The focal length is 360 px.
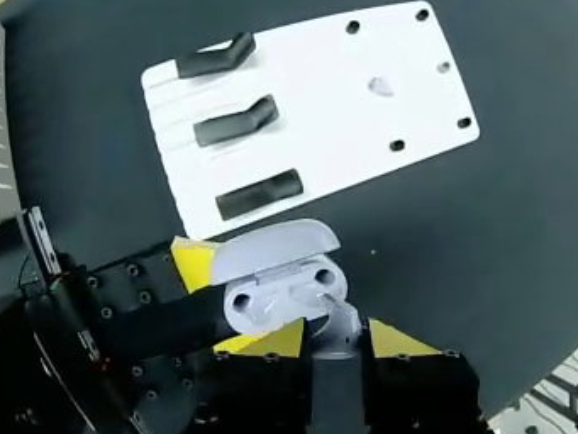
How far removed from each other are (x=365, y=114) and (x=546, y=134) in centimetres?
24.2

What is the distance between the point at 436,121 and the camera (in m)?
0.317

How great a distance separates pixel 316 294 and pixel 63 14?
0.377 metres

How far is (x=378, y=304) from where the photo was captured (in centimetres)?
33.1

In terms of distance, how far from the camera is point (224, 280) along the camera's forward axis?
0.405 ft

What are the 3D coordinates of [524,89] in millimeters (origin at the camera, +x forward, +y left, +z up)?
(334, -274, 149)

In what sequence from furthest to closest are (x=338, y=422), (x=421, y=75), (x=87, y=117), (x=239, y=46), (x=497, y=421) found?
1. (x=497, y=421)
2. (x=338, y=422)
3. (x=421, y=75)
4. (x=87, y=117)
5. (x=239, y=46)

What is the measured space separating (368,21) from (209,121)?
183 mm

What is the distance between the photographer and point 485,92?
0.328 meters

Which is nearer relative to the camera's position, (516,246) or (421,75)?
(421,75)

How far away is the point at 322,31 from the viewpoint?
0.984 ft

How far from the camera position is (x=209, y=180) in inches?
11.78

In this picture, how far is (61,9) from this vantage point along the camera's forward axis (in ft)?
0.912

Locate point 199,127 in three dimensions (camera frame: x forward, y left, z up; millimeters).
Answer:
(270, 72, 69)

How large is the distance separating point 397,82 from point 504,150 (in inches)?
5.78

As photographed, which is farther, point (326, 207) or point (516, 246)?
point (516, 246)

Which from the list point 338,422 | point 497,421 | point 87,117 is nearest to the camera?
point 87,117

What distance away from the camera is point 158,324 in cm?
14.8

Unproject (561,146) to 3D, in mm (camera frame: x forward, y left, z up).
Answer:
(345, -338, 83)

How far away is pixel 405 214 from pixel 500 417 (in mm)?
1553

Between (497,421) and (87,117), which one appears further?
(497,421)

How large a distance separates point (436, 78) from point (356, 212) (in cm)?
15.7

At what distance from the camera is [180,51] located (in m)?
0.296
